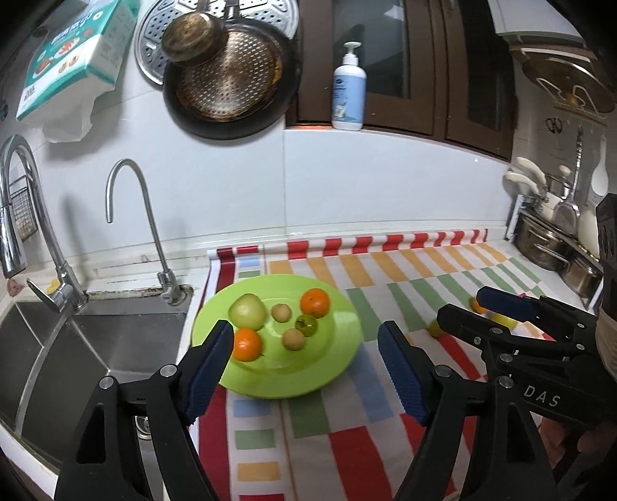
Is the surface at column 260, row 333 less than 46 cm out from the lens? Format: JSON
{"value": true}
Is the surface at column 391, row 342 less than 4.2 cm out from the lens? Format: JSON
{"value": false}
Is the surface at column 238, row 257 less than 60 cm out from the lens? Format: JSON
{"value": true}
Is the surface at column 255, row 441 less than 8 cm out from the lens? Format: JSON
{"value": false}
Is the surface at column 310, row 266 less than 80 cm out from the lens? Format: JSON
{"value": true}
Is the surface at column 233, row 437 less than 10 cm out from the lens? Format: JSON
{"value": false}
